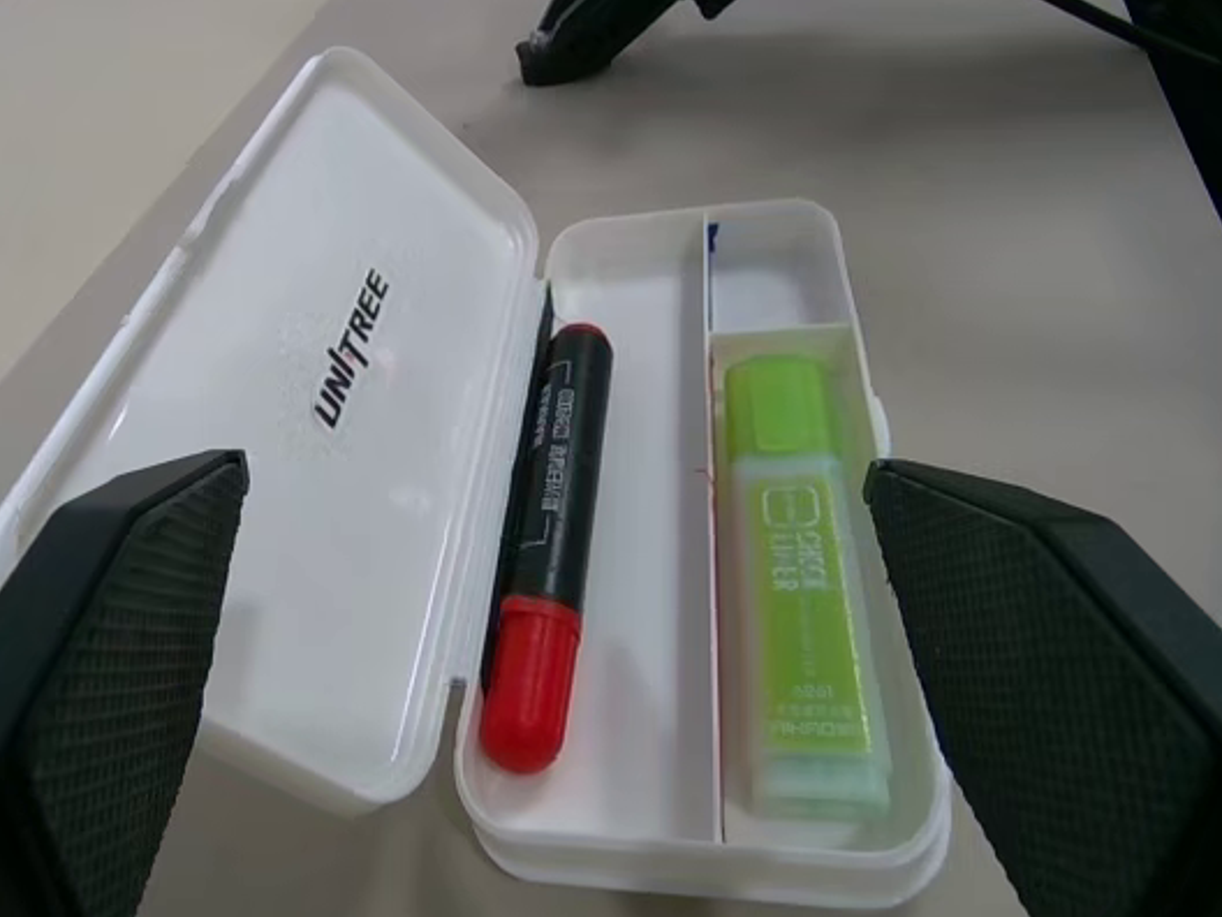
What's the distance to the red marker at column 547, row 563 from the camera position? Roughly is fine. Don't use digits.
twenty-one centimetres
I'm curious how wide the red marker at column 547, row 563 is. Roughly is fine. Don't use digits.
two centimetres
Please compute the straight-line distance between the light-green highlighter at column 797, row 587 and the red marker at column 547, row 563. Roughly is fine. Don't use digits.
five centimetres
